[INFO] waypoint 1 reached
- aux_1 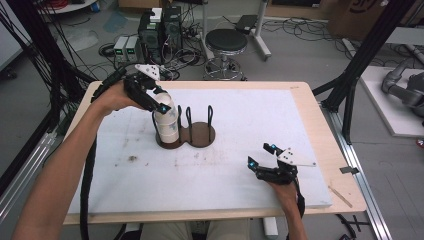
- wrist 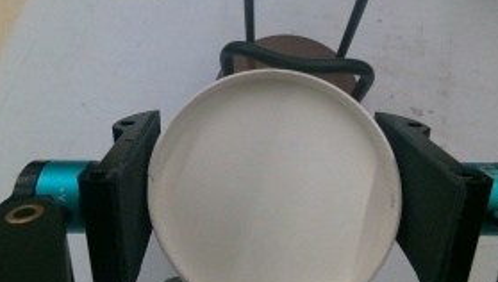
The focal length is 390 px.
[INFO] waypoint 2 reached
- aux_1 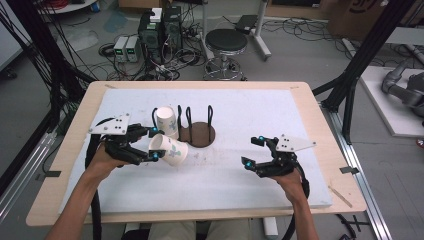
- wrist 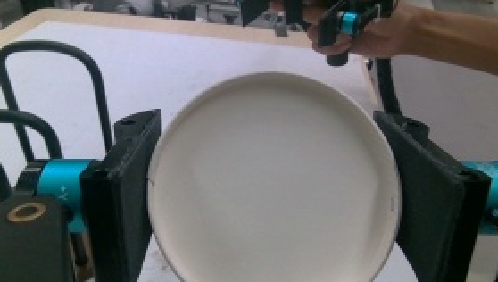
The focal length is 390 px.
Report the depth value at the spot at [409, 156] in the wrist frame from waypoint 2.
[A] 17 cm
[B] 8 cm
B
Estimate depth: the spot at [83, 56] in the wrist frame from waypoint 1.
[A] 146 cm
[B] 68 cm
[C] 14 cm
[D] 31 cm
D
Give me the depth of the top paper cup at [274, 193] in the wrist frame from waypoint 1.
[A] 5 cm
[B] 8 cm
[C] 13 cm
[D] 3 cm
B
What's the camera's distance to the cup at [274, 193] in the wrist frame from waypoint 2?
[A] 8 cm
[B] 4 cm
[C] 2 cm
A
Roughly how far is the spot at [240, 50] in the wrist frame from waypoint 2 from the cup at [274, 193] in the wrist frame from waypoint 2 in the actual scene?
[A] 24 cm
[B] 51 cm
B
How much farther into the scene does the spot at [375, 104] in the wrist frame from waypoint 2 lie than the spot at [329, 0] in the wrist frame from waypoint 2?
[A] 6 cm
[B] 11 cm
B
